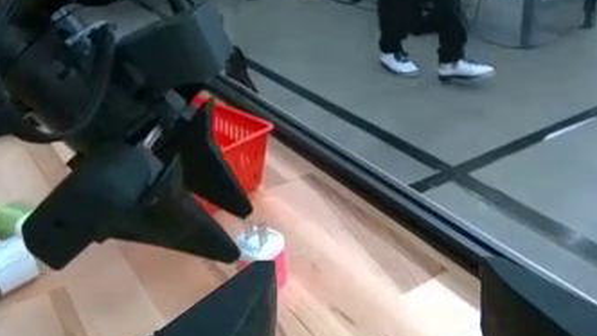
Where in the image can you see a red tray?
(234,142)

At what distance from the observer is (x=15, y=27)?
0.296 meters

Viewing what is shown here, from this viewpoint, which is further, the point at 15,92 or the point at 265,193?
the point at 265,193

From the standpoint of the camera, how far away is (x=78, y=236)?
0.270m

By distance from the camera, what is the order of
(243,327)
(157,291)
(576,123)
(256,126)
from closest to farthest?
(243,327) < (157,291) < (256,126) < (576,123)

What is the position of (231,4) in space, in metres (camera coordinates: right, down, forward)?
(-0.497, -1.222, 4.482)

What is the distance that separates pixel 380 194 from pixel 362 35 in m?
3.244

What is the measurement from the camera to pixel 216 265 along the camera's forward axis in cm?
42.2

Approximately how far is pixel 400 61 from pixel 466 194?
1221 mm

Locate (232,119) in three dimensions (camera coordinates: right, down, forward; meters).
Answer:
(-0.057, -0.042, 0.521)

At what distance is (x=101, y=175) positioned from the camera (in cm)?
26.2

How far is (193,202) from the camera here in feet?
1.072

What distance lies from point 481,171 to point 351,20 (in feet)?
6.626

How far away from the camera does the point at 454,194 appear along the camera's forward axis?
6.548 ft

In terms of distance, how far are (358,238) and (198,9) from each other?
20.5 cm

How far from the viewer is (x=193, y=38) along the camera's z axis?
0.306 metres

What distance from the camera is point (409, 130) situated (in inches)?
96.18

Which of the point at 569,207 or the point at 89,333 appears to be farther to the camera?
the point at 569,207
